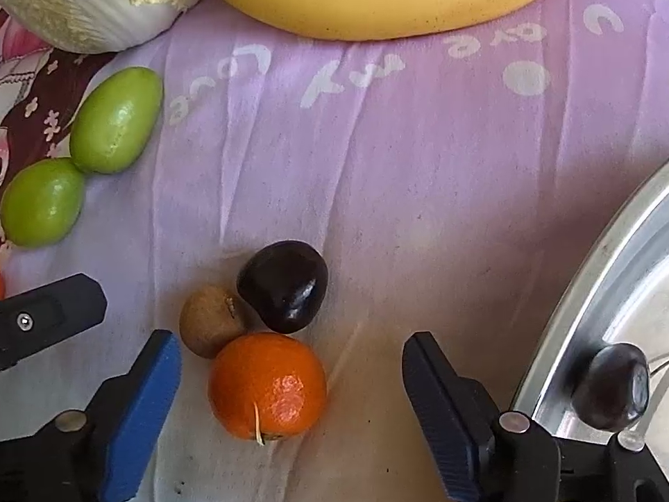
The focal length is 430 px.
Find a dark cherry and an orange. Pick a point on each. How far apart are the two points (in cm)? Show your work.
Dark cherry: pixel (285, 278), depth: about 13.6 cm
Orange: pixel (266, 378), depth: about 12.0 cm
Offset in the image plane: about 2.9 cm
Depth offset = 13.6 - 12.0 = 1.6 cm
Total distance = sqrt(offset in the image plane^2 + depth offset^2) = sqrt(2.9^2 + 1.6^2) = 3.3 cm
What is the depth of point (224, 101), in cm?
18.3
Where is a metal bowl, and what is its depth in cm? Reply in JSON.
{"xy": [651, 287], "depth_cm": 10.6}
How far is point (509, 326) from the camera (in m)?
0.123
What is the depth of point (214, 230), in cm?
16.8
